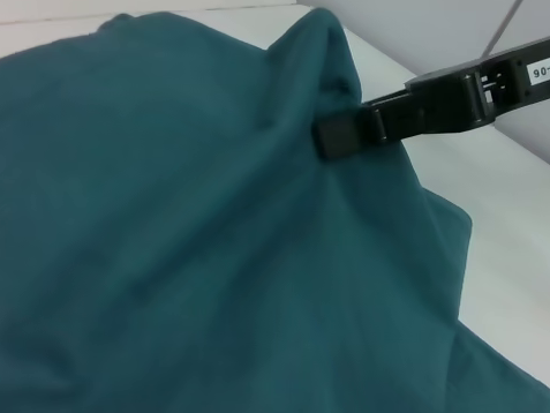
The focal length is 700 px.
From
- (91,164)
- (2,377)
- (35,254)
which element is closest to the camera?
(2,377)

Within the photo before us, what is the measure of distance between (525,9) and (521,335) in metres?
0.378

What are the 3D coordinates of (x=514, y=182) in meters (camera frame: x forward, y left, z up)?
(0.580, -0.200, 0.020)

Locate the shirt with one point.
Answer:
(173, 284)

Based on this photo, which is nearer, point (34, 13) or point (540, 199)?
point (34, 13)

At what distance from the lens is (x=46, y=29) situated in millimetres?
440

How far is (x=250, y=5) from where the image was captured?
0.649m

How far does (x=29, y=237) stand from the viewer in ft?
0.867

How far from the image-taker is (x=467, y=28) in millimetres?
682

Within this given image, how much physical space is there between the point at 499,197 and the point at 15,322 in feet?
1.318

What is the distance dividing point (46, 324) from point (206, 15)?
39.2cm

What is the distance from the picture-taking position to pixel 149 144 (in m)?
0.331

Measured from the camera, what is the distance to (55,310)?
0.248 meters

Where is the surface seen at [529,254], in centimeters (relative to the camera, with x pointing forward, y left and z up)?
(47.9, -17.5, -3.3)

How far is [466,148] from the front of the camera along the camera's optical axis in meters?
0.597

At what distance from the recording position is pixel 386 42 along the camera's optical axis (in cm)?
72.6

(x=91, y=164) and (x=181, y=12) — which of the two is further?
(x=181, y=12)

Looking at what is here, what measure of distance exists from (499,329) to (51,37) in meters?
0.313
